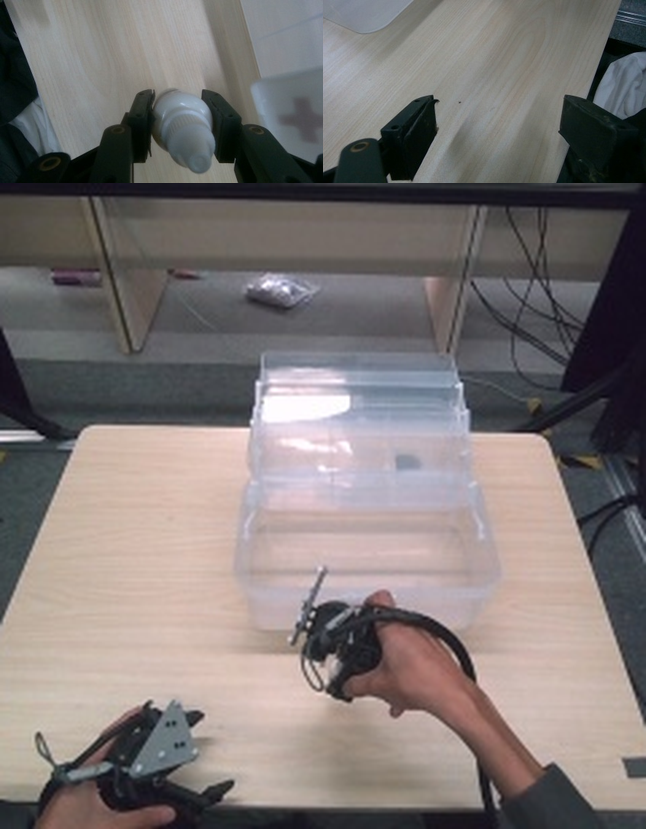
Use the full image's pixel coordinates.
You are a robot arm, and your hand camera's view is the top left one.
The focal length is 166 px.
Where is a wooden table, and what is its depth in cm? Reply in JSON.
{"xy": [94, 49], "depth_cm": 16.0}
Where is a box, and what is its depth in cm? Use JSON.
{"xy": [297, 117], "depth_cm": 10.4}
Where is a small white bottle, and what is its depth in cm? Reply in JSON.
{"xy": [181, 132], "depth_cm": 6.9}
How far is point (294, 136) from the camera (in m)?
0.11
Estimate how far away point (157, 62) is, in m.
0.16
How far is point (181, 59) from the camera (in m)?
0.16
